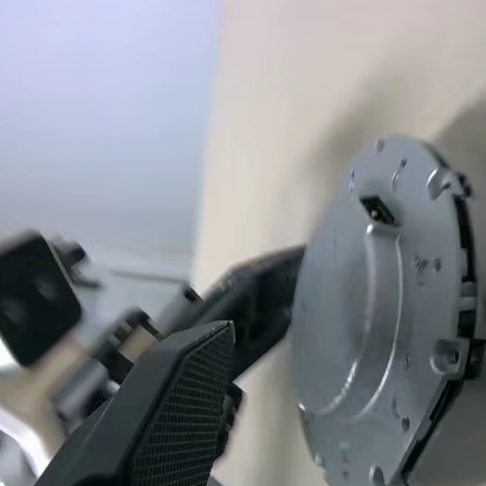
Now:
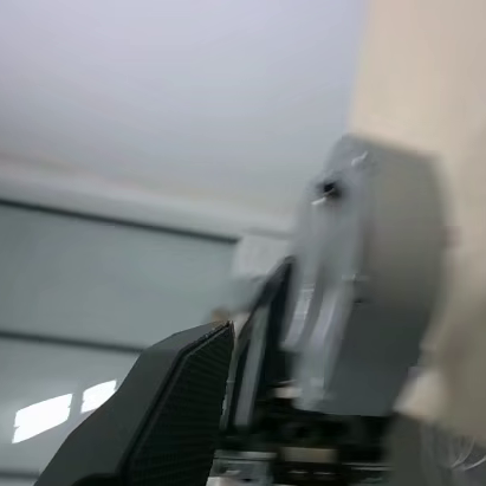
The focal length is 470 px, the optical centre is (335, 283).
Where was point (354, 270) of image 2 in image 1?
moved
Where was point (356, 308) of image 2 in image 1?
moved
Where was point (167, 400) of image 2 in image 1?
on the gripper
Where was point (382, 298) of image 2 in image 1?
moved
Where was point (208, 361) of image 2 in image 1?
on the gripper
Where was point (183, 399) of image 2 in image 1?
on the gripper
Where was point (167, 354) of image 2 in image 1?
on the gripper
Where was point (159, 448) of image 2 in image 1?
on the gripper
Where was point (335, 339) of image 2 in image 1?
moved
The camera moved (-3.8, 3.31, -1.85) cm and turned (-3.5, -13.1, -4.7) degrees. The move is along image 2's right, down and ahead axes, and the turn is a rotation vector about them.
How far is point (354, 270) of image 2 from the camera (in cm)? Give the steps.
Match in image 1: it moved, so can't triangulate
Estimated depth ≈ 8.7 cm
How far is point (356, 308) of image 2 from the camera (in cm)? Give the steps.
Match in image 1: it moved, so can't triangulate
Estimated depth ≈ 8.8 cm
